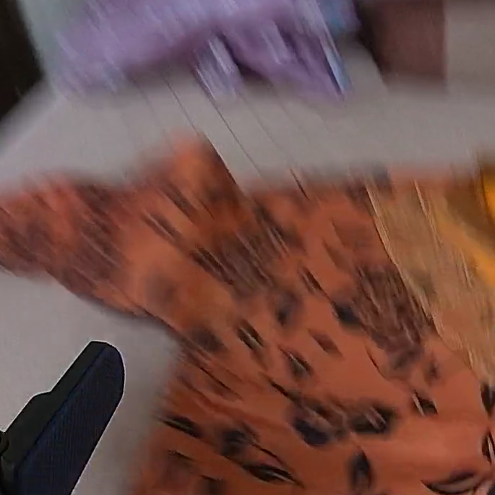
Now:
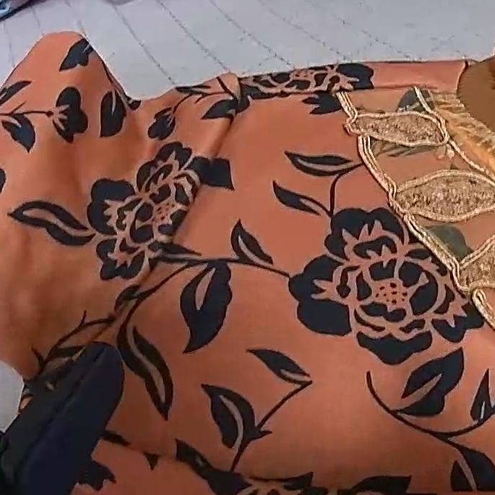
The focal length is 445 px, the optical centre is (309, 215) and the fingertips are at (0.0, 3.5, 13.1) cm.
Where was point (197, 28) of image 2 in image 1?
[274, 130]
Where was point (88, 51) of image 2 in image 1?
[212, 151]
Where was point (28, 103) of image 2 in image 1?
[178, 182]
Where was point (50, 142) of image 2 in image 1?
[196, 210]
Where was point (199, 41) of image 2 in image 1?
[275, 140]
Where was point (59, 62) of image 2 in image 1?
[194, 156]
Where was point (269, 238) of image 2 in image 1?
[321, 276]
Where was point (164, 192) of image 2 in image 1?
[261, 246]
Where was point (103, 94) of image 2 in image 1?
[225, 183]
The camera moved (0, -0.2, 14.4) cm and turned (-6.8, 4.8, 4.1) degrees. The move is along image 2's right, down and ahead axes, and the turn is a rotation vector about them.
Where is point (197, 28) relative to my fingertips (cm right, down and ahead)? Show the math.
Same point in image 1: (274, 130)
Lens distortion: too large to triangulate
Estimated depth ≈ 30.5 cm
Right of the camera ≈ -8.4 cm
Down from the camera ≈ -14.0 cm
From the fingertips = (right, down, depth) − fingertips = (-8.4, -14.0, 30.5) − (0.0, 3.5, 13.1) = (-8.4, -17.5, 17.4) cm
Would closing now pinch that exact spot? no
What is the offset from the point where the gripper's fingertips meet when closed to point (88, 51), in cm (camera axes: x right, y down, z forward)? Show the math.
Same point in image 1: (212, 151)
Lens distortion: too large to triangulate
Estimated depth ≈ 20.1 cm
Right of the camera ≈ -11.6 cm
Down from the camera ≈ -8.6 cm
From the fingertips = (right, down, depth) − fingertips = (-11.6, -8.6, 20.1) − (0.0, 3.5, 13.1) = (-11.6, -12.1, 7.0) cm
Would closing now pinch that exact spot? no
